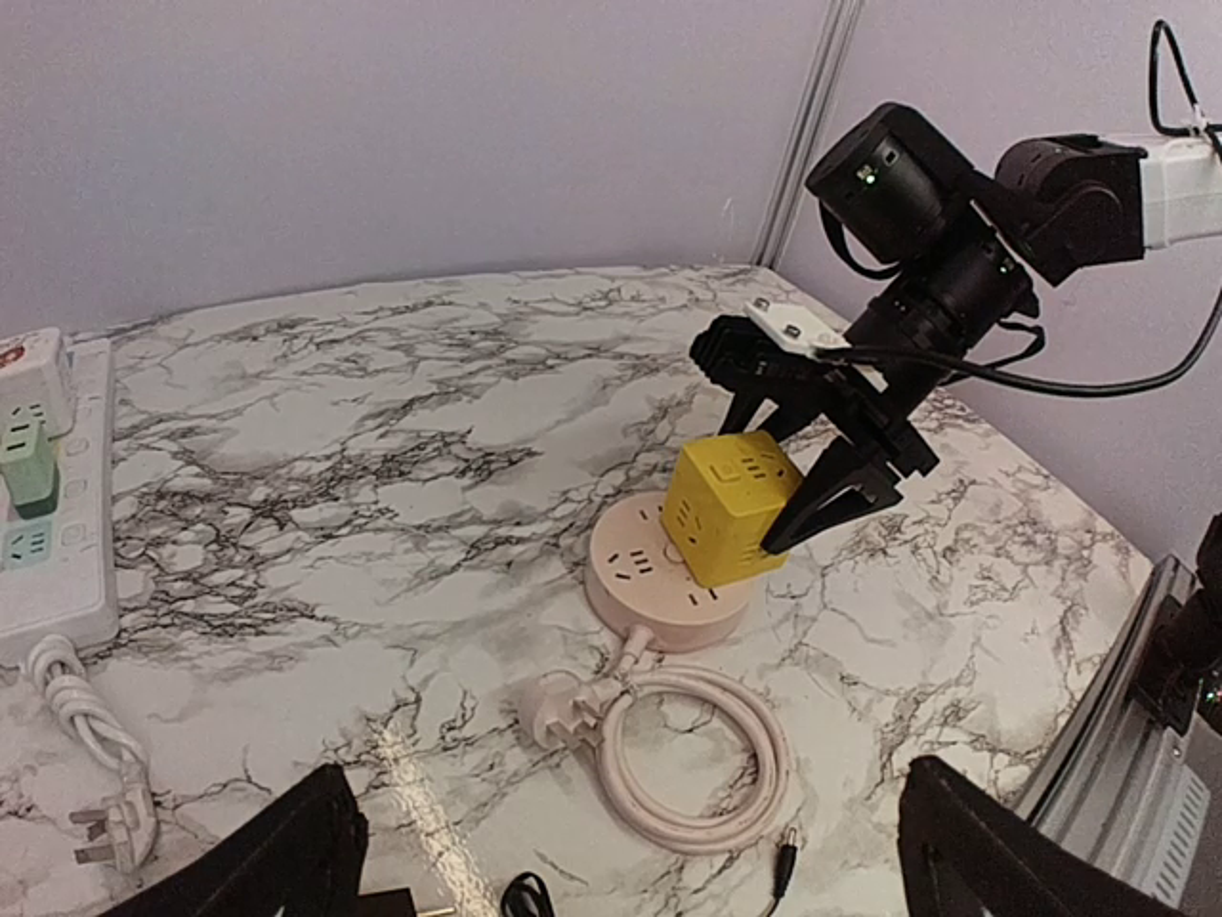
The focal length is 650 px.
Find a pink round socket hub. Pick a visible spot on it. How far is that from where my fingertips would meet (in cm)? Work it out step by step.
Where the fingertips would meet: at (628, 807), depth ≈ 9.3 cm
Pink round socket hub: at (638, 581), depth ≈ 35.3 cm
Ahead = object depth − fingertip depth = 35.3 − 9.3 = 26.0 cm
Right of the fingertips ≈ 0.8 cm
Down from the fingertips ≈ 0.8 cm
Distance = √(ahead² + right² + down²) = √(26.0² + 0.8² + 0.8²) = 26.0 cm
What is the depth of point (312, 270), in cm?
59.0
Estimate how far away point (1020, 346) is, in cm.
67.5
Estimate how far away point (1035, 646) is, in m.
0.413
